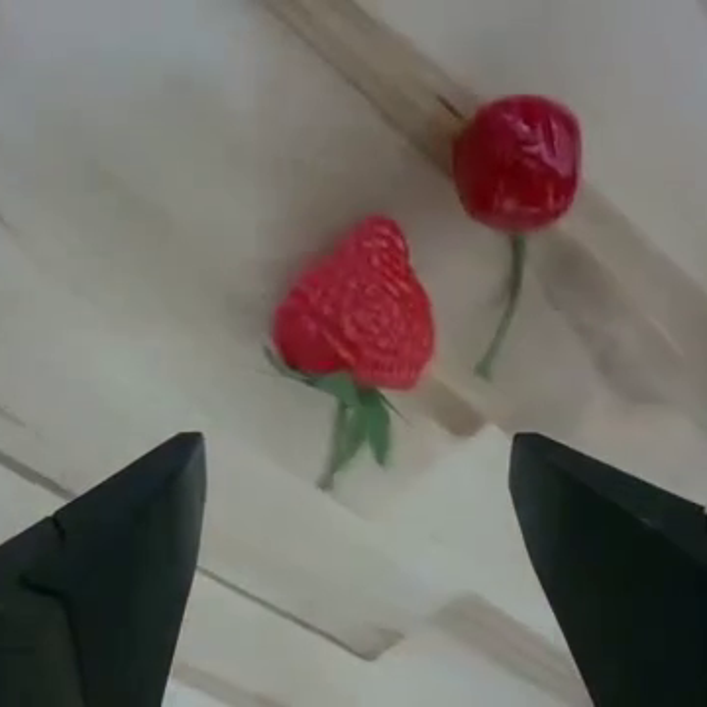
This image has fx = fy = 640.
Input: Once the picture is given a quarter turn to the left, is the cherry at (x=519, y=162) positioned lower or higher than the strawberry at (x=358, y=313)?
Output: Higher
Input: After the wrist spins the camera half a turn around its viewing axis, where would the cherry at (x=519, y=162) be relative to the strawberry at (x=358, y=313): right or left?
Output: Left
